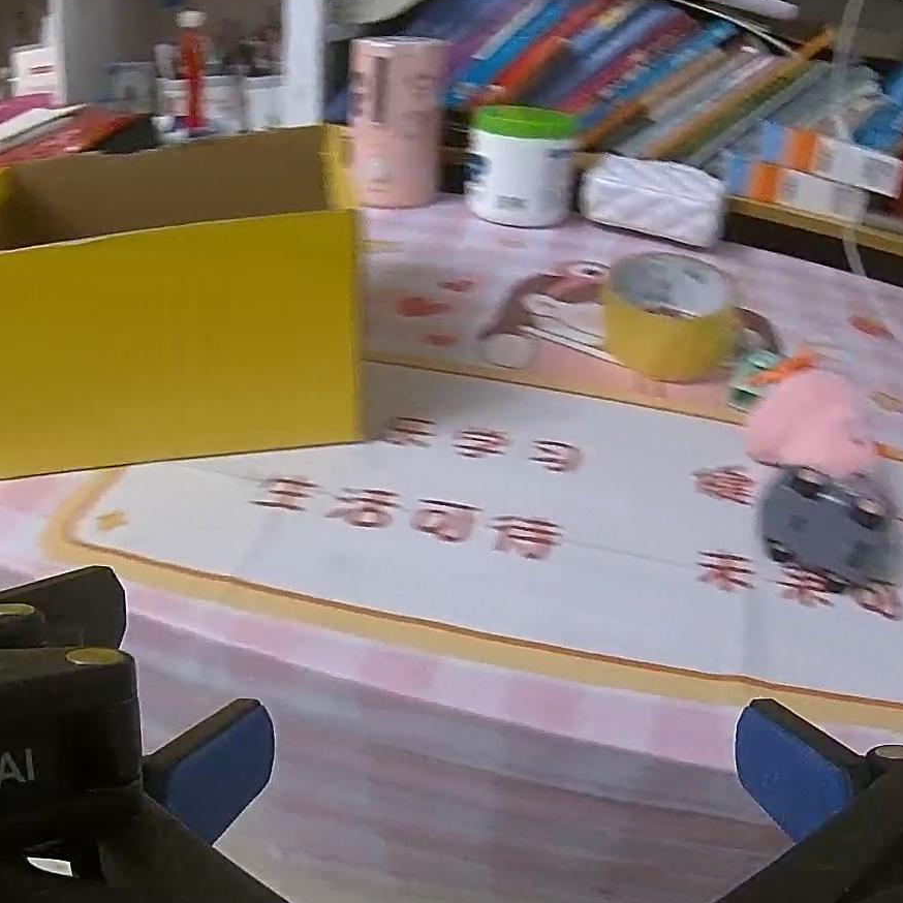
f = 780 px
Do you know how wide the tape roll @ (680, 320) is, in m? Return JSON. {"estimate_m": 0.082}
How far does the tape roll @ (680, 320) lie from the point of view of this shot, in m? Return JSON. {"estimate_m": 0.436}
